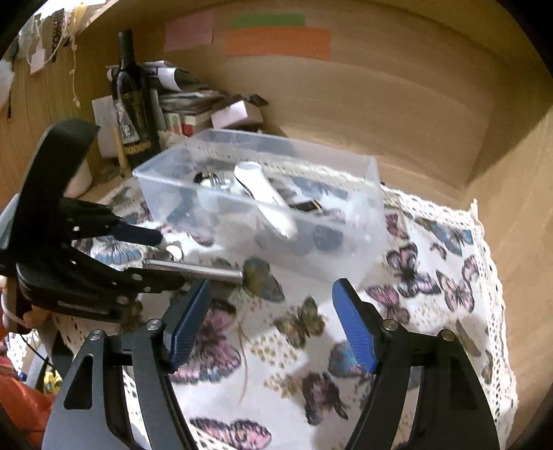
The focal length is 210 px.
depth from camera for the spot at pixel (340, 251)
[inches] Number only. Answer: 6.4
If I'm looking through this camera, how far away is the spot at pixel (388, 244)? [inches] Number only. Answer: 9.2
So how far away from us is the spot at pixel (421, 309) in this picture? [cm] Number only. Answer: 16.9
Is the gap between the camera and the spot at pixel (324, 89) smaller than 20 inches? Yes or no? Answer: Yes.
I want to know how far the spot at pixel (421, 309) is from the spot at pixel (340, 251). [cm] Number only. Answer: 12.0
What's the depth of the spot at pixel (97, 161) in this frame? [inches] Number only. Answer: 14.1
